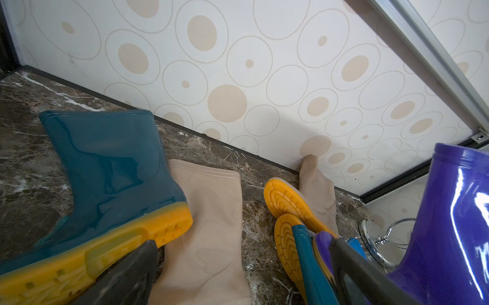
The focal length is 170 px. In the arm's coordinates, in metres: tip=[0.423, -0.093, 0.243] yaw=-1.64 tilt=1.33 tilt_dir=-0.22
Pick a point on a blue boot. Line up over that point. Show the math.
Blue boot: pixel (131, 208)
Where the gripper would land: (164, 300)
Offset right in the picture ≈ -0.073 m
Offset up in the picture ≈ 0.082 m
Picture right, in the arm's axes = (cos(yaw), sin(yaw)) = (cos(-1.64), sin(-1.64)) = (-0.069, -0.998)
Picture up, in the arm's axes = (-sin(yaw), cos(yaw)) = (0.998, -0.069)
Move = offset right × picture right + offset up × picture up = -0.073 × (-0.069, -0.998) + 0.082 × (0.998, -0.069) = (0.087, 0.067) m
New position = tip + move = (0.423, -0.093) + (0.087, 0.067) = (0.510, -0.026) m
Distance to move = √(0.087² + 0.067²) = 0.110 m
Lined up before the move (within 0.02 m)? 0.110 ≥ 0.02, so no
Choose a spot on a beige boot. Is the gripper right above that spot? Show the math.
Beige boot: pixel (202, 277)
Where the gripper would land: (164, 300)
Offset right in the picture ≈ 0.043 m
Offset up in the picture ≈ 0.026 m
Picture right, in the arm's axes = (cos(yaw), sin(yaw)) = (cos(-1.64), sin(-1.64)) = (-0.069, -0.998)
Picture up, in the arm's axes = (-sin(yaw), cos(yaw)) = (0.998, -0.069)
Move = offset right × picture right + offset up × picture up = 0.043 × (-0.069, -0.998) + 0.026 × (0.998, -0.069) = (0.023, -0.045) m
New position = tip + move = (0.423, -0.093) + (0.023, -0.045) = (0.446, -0.138) m
Distance to move = √(0.023² + (-0.045)²) = 0.051 m
Lined up (within 0.02 m)? 0.051 ≥ 0.02, so no
